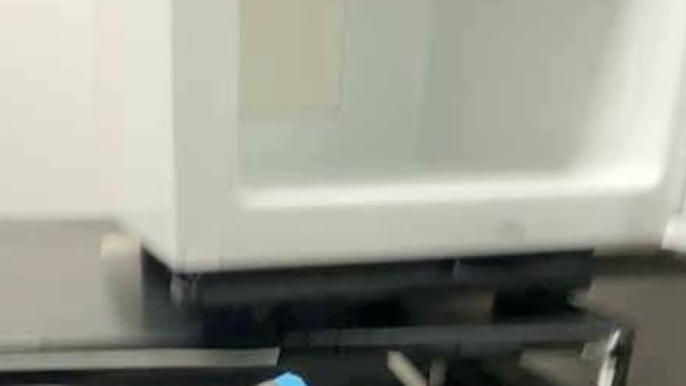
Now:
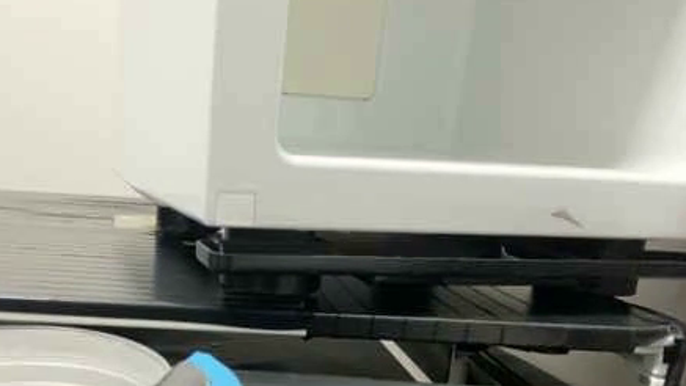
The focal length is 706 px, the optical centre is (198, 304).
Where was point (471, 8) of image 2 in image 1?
[419, 123]
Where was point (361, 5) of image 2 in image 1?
[319, 128]
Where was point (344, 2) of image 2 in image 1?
[303, 127]
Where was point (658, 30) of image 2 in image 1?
[578, 143]
